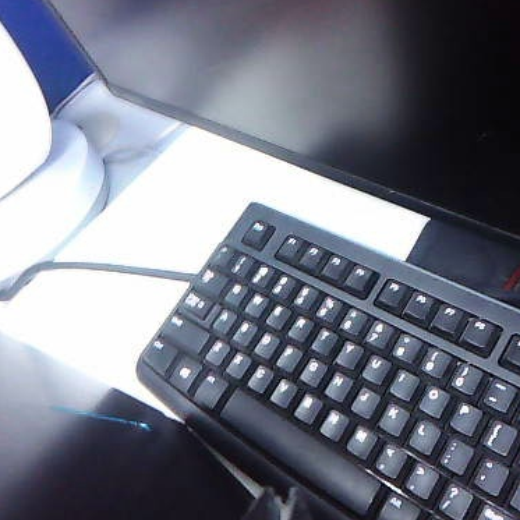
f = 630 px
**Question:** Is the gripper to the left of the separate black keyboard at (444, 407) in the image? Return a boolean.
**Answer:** true

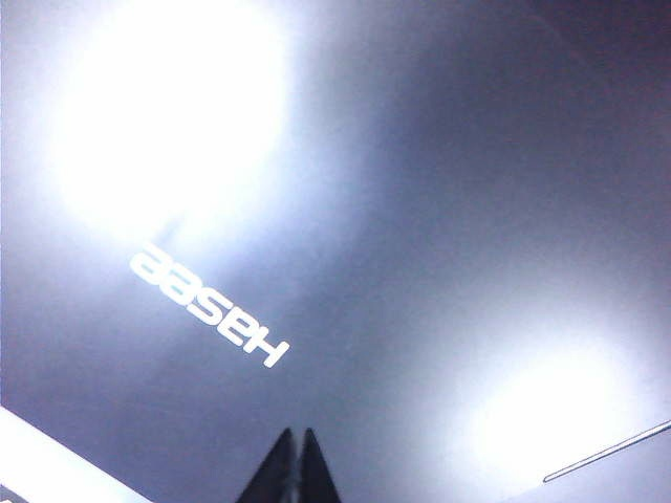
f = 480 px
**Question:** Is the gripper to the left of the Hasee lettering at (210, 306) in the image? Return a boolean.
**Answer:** false

